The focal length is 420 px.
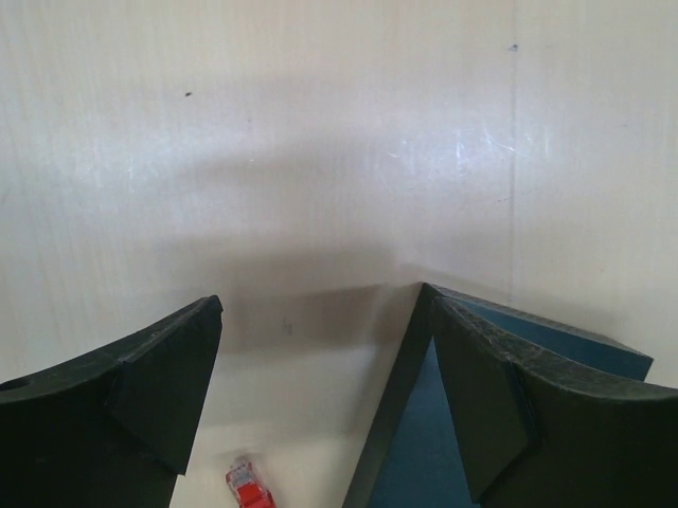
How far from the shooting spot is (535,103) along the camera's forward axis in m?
0.169

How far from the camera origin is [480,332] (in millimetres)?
105

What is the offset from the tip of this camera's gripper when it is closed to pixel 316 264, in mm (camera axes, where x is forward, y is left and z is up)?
(20, 5, 15)

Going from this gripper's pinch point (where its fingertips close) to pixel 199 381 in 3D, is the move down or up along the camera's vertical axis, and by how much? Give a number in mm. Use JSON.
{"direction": "down", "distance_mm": 22}

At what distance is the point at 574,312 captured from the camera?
19.0 cm

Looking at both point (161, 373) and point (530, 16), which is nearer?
point (161, 373)

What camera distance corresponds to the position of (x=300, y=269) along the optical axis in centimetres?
16.9

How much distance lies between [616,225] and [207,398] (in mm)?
195

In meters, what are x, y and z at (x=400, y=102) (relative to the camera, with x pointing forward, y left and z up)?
(0.162, -0.023, 0.062)

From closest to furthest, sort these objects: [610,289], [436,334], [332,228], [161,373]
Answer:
[161,373]
[436,334]
[332,228]
[610,289]

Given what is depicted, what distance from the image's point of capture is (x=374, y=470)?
0.555 ft

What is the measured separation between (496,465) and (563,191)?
0.130m

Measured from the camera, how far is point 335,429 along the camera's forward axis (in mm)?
184

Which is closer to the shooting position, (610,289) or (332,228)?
(332,228)

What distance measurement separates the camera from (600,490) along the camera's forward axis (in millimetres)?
60

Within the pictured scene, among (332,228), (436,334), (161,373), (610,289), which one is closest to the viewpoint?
(161,373)

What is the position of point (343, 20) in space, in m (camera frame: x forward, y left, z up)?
(0.153, -0.001, 0.089)

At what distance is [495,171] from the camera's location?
6.78 inches

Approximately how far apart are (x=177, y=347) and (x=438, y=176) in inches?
4.60

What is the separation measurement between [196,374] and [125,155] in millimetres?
86

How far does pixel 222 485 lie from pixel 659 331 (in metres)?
0.217

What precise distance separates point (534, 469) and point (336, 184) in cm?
11.8

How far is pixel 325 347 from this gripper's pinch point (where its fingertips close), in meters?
0.034

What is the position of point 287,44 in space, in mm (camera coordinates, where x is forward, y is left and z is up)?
(152, 20, 80)

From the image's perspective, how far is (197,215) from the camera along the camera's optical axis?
0.159m

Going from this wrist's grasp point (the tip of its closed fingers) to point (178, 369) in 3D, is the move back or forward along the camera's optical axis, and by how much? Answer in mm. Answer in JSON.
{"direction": "back", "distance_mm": 37}

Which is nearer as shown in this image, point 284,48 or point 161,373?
point 161,373
